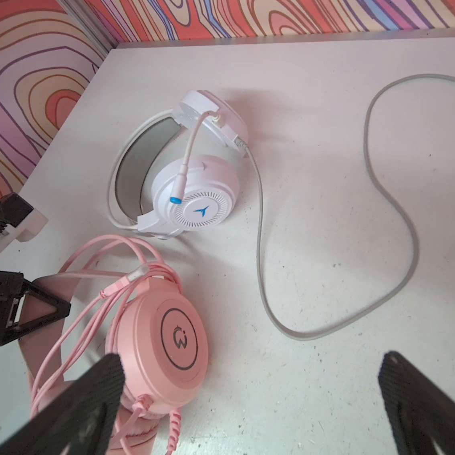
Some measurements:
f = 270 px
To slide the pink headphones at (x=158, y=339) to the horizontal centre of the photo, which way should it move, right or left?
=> right
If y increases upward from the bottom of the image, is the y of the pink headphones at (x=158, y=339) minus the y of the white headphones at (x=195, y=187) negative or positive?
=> negative
